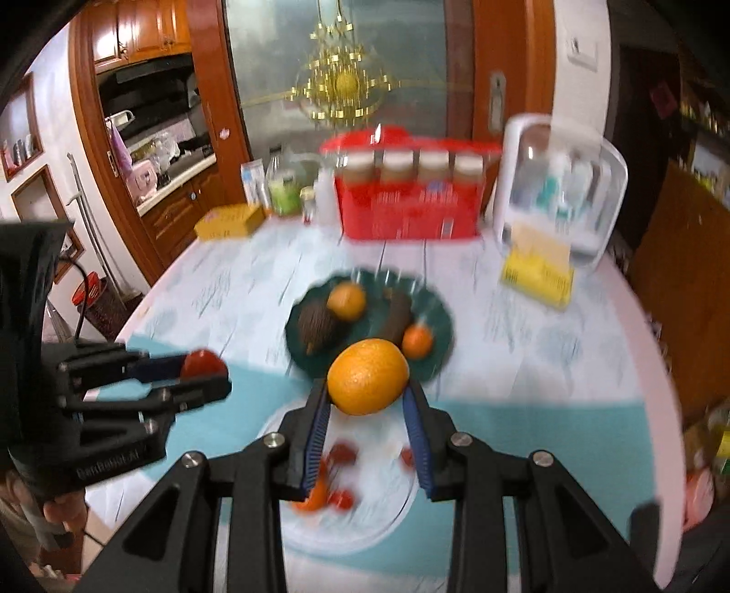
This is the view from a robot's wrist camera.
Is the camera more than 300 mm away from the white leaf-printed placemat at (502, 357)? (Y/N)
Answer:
Y.
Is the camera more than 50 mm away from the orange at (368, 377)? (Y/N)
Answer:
Y.
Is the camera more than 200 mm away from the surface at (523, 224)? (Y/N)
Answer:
Y.
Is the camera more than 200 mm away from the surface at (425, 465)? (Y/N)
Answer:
N.
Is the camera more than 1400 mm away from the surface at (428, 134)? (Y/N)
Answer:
N.
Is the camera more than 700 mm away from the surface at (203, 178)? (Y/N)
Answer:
Y.
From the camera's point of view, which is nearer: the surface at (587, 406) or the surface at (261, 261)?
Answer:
surface at (587, 406)
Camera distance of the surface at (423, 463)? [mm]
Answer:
77
